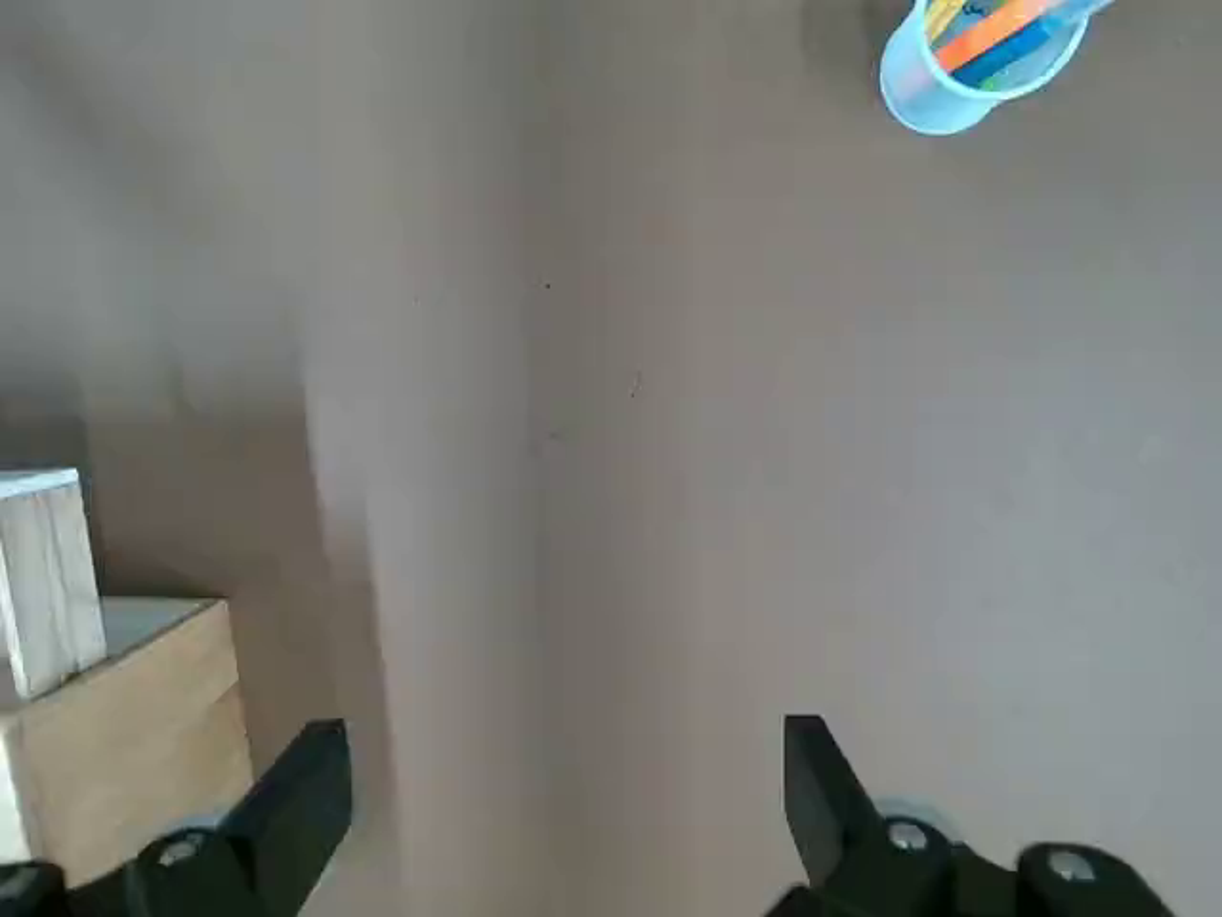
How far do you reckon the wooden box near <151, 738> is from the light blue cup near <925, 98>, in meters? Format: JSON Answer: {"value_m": 0.684}
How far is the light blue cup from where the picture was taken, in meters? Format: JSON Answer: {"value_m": 0.447}
